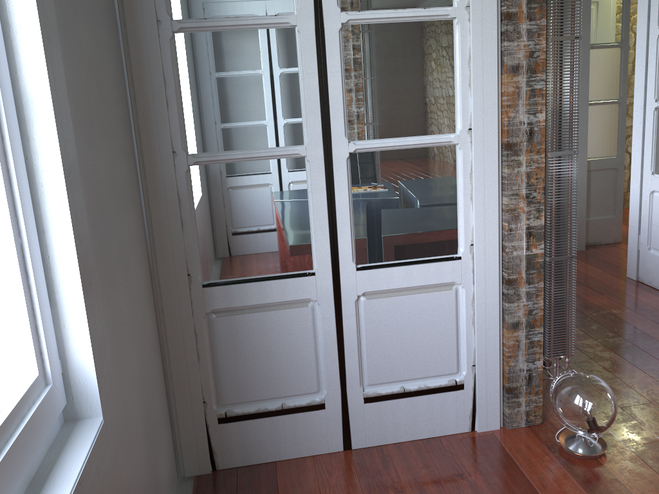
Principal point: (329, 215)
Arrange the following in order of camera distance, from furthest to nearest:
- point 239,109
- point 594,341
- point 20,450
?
point 594,341 → point 239,109 → point 20,450

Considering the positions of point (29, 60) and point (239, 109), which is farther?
point (239, 109)

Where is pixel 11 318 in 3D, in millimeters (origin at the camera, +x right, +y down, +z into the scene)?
(-609, 198, 1090)

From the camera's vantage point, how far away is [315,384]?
7.02ft

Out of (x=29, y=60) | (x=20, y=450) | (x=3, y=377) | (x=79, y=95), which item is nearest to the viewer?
(x=20, y=450)

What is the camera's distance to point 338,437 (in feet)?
7.17

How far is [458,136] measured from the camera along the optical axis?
2.03 meters

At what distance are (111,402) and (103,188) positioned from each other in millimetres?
520

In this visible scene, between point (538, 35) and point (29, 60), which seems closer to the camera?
point (29, 60)

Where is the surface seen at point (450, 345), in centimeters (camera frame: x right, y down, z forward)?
(46, 50, 220)

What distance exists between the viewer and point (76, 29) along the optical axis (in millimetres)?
1329

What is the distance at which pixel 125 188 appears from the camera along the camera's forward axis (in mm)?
1689

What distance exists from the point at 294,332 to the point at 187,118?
0.85m

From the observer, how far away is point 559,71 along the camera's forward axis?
1.99 meters

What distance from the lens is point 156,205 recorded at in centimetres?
191

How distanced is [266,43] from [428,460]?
1603 mm

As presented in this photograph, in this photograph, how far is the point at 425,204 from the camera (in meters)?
2.08

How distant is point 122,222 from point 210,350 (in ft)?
2.18

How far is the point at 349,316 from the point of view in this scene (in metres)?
2.10

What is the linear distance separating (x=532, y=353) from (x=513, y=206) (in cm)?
60

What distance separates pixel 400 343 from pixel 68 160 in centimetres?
142

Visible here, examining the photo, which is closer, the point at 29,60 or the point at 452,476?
the point at 29,60

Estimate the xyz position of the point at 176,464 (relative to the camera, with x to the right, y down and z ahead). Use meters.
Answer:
(-0.57, 0.93, 2.12)
